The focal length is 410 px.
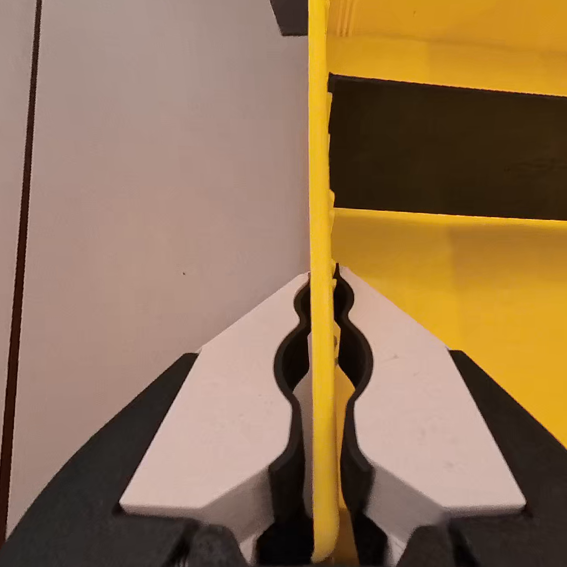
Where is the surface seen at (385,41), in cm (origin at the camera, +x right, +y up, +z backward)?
(6.6, 14.7, -26.2)

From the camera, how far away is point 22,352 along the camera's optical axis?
19.1 cm

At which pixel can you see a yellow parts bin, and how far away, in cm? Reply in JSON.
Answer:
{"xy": [525, 329], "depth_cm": 18.7}

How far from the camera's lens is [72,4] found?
290 mm

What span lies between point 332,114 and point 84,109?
0.16 meters

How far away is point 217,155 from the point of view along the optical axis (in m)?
0.24

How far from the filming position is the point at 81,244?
0.22m

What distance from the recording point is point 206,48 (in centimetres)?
27.5

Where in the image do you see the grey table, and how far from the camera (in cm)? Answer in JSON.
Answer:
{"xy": [164, 144], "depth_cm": 24.4}

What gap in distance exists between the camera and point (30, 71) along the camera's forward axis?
0.922 feet

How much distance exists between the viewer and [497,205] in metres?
0.20

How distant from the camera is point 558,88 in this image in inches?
9.86

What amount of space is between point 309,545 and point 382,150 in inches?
6.48

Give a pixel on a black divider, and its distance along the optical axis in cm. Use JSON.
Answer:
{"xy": [552, 154], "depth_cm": 16.9}

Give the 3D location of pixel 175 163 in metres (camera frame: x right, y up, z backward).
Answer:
(-0.056, 0.063, -0.239)
